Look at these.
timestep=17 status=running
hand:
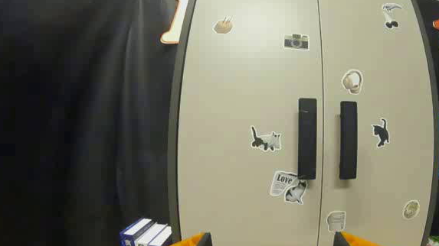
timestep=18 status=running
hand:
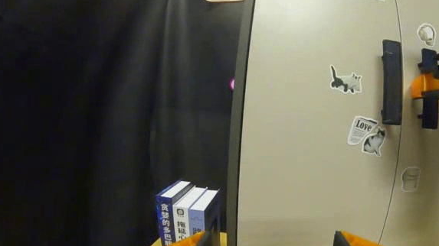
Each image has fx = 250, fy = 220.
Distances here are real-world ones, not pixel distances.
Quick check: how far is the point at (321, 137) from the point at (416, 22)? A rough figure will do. about 29 cm
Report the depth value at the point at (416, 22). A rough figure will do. about 28 cm
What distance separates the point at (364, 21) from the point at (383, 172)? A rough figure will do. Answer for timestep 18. about 27 cm
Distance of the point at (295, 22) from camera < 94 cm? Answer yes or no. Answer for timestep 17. yes
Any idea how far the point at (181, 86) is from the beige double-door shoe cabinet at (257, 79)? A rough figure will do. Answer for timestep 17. about 13 cm
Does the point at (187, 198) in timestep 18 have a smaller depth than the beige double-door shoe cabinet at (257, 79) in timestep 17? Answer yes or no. no
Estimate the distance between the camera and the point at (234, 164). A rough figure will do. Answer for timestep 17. about 39 cm
